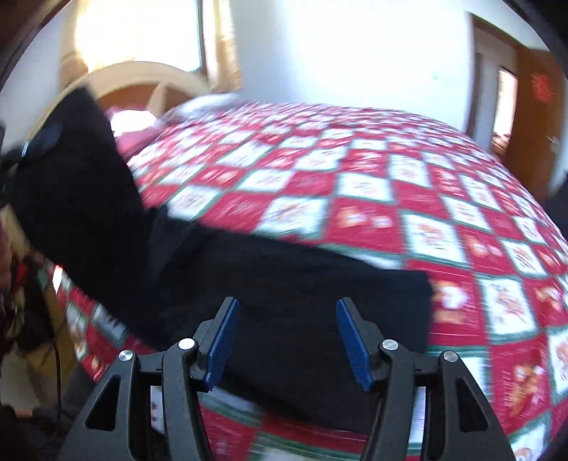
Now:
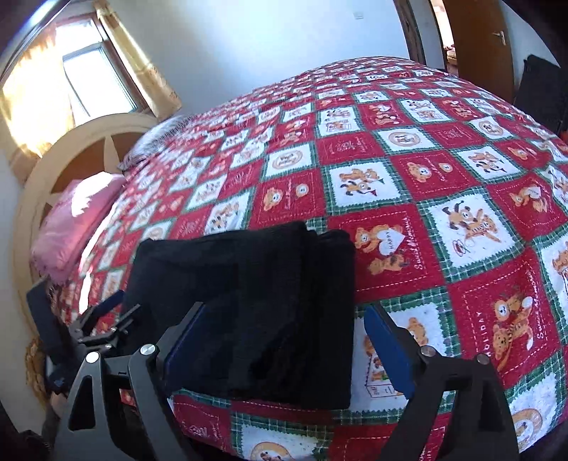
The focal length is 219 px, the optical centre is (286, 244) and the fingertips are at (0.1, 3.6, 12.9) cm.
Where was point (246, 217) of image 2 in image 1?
[319, 225]
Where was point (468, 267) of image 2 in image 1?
[504, 336]
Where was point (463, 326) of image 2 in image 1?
[496, 380]
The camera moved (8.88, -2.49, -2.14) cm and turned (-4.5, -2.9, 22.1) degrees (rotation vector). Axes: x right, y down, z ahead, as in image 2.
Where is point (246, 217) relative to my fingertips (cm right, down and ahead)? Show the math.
Match in image 1: (319, 225)
Lens distortion: small
Corrected for the turn = (319, 225) rotated by (4.5, 2.9, -22.1) degrees = (318, 194)
Shift in x = 318 − 246 = 72 px
Pixels from centre = 318 − 286 = 32 px
Depth = (focal length × move right − pixels from centre × move ahead) ÷ shift = (219 × 8.88 − 32 × (-2.14)) ÷ 72 = (1944.72 − (-68.48)) ÷ 72 = 2013.2 ÷ 72 = 28.0 cm
Right of the camera = (x − centre x) × depth ÷ focal length = (246 − 286) × 28.0 ÷ 219 = -5.1 cm
Down from the camera = (y − centre y) × depth ÷ focal length = (217 − 244) × 28.0 ÷ 219 = -3.5 cm
From the fingertips = (right, down, depth) − fingertips = (-5.1, -3.5, 28.0) − (0.1, 3.6, 12.9) = (-5.2, -7.1, 15.1) cm
Between the fingers? no
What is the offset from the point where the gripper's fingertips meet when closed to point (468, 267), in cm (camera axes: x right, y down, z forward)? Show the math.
Match in image 1: (504, 336)
Lens distortion: too large to triangulate
Depth by eye ≈ 13.1 cm
Right of the camera ≈ 14.8 cm
Down from the camera ≈ 1.9 cm
From the fingertips = (right, down, depth) − fingertips = (14.8, 1.9, 13.1) − (0.1, 3.6, 12.9) = (14.7, -1.7, 0.2) cm
Between the fingers? no
